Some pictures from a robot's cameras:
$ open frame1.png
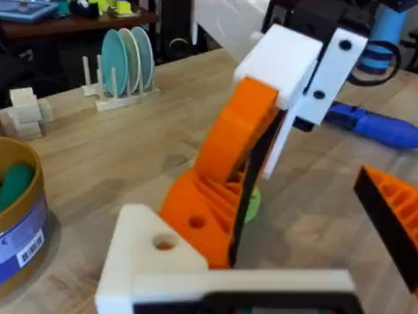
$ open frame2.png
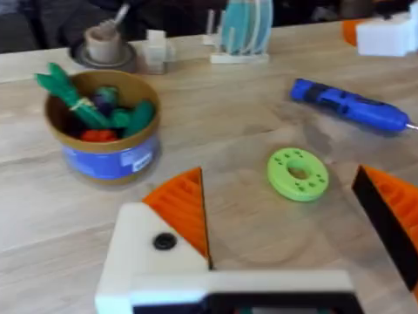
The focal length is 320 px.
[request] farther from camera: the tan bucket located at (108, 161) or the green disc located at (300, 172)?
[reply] Looking at the tan bucket located at (108, 161) and the green disc located at (300, 172), the one further back is the green disc.
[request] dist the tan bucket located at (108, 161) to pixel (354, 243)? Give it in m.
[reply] Measured point to point, the tan bucket located at (108, 161) and pixel (354, 243) are 0.332 meters apart.
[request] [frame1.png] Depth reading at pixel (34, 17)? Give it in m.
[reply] Seen from the camera, pixel (34, 17) lies at a depth of 1.309 meters.
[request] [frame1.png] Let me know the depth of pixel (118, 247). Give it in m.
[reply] The z-distance from the camera to pixel (118, 247) is 0.152 meters.
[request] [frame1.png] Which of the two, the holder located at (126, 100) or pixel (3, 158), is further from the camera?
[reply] Of the holder located at (126, 100) and pixel (3, 158), the one farther from the camera is the holder located at (126, 100).
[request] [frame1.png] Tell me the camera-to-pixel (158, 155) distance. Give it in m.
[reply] Measured from the camera, pixel (158, 155) is 0.475 meters away.
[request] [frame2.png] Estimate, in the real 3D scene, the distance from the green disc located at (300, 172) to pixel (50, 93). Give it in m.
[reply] The distance of the green disc located at (300, 172) from pixel (50, 93) is about 0.357 meters.
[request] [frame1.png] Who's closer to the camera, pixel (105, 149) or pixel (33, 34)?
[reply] Between pixel (105, 149) and pixel (33, 34), the lens is nearest to pixel (105, 149).
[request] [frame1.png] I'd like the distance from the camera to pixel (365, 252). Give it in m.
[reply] The camera is separated from pixel (365, 252) by 0.358 meters.
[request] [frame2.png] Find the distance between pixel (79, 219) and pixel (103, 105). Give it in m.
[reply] Pixel (79, 219) and pixel (103, 105) are 0.153 meters apart.
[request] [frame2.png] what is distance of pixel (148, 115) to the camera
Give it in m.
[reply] Pixel (148, 115) has a depth from the camera of 0.408 meters.
